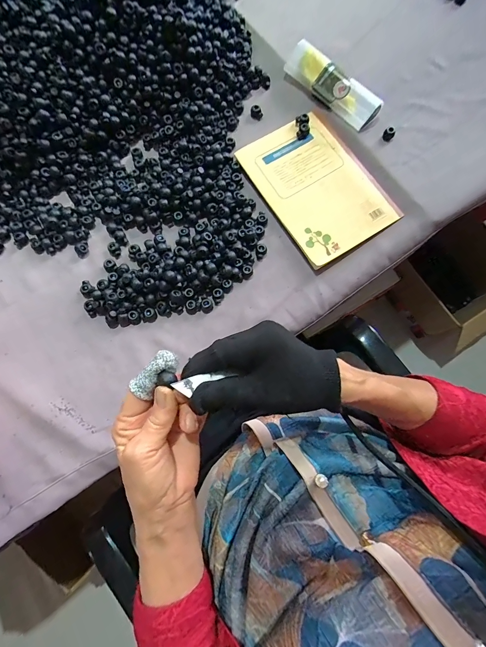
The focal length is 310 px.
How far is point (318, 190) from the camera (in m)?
0.419
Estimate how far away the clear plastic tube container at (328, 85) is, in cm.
43.8
